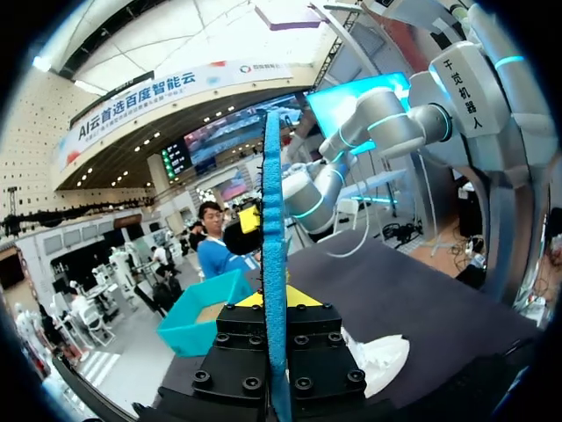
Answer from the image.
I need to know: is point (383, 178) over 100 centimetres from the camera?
yes
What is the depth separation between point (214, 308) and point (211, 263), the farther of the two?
66 centimetres
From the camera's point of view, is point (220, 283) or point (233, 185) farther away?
point (233, 185)
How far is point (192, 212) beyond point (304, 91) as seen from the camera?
88 centimetres
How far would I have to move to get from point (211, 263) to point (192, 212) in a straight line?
594 centimetres
